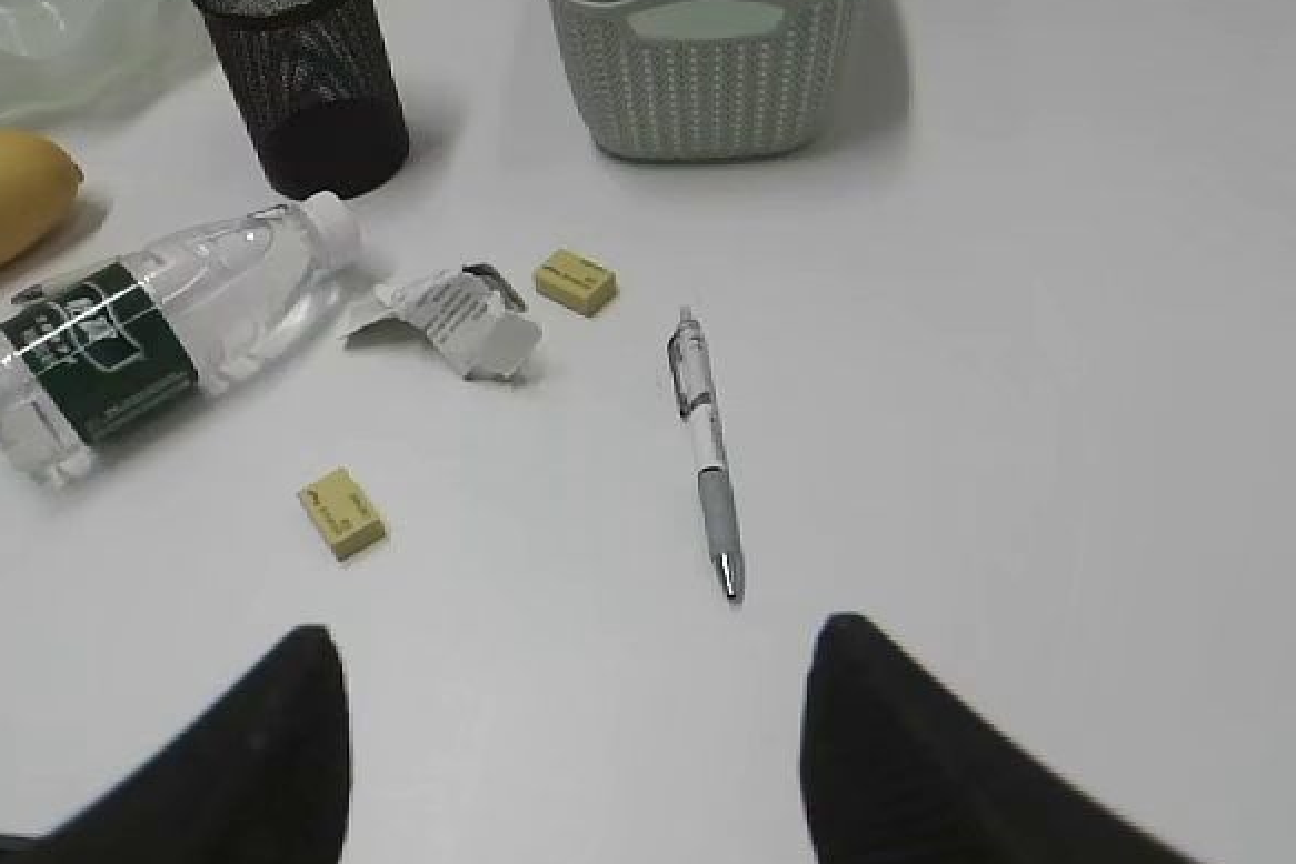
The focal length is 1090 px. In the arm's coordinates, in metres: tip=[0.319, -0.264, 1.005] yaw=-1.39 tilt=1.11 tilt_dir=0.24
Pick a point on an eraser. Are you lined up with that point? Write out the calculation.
Eraser: pixel (345, 514)
Going straight down, the gripper lands: below the picture
Offset right in the picture ≈ -0.113 m
Offset up in the picture ≈ 0.196 m
Picture right, in the arm's axes = (cos(yaw), sin(yaw)) = (cos(-1.39), sin(-1.39)) = (0.180, -0.984)
Picture up, in the arm's axes = (-sin(yaw), cos(yaw)) = (0.984, 0.180)
Move = offset right · picture right + offset up · picture up = -0.113 · (0.180, -0.984) + 0.196 · (0.984, 0.180) = (0.173, 0.146) m
New position = tip + move = (0.319, -0.264) + (0.173, 0.146) = (0.492, -0.118) m
Distance to move = √(0.173² + 0.146²) = 0.226 m
Lined up (within 0.02 m)? 0.226 ≥ 0.02, so no
